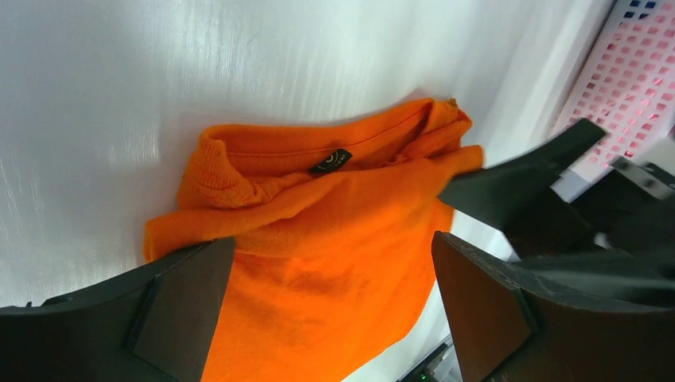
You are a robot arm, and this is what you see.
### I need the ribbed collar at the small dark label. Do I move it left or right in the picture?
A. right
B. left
A. right

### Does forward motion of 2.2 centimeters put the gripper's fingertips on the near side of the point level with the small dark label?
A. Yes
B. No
A. Yes

